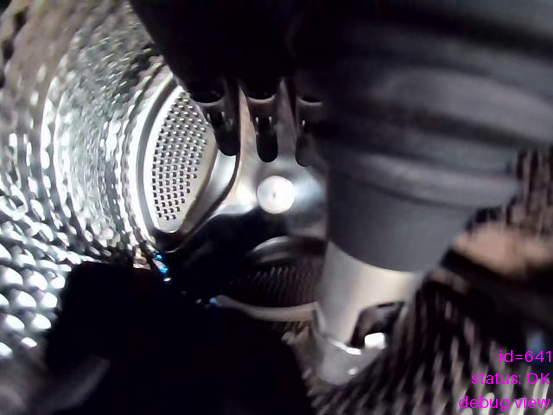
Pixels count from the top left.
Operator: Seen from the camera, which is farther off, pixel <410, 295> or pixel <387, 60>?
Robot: pixel <410, 295>
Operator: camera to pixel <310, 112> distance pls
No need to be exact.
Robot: 76mm
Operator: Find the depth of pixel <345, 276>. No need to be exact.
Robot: 87mm
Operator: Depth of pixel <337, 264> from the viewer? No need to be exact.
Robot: 87mm
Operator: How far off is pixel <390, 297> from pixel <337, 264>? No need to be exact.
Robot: 19mm
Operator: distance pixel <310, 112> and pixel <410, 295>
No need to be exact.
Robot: 61mm
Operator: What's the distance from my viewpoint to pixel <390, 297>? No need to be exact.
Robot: 76mm
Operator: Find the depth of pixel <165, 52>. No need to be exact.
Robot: 71mm
